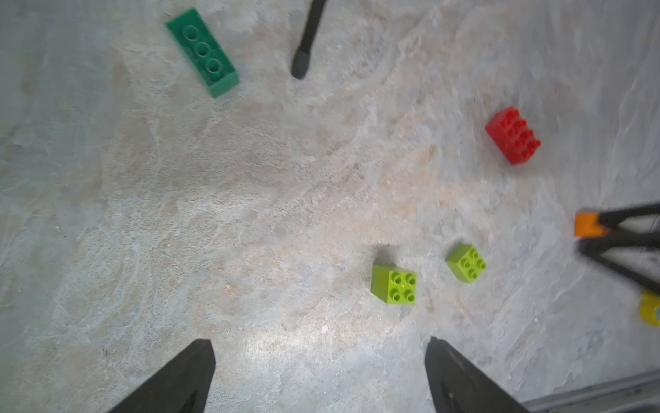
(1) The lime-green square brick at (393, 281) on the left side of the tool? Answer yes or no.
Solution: no
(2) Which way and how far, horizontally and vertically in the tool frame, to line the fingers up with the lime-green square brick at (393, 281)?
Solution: right 7.2 centimetres, down 7.0 centimetres
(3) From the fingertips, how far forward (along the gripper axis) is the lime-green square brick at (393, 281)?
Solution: 11.6 centimetres
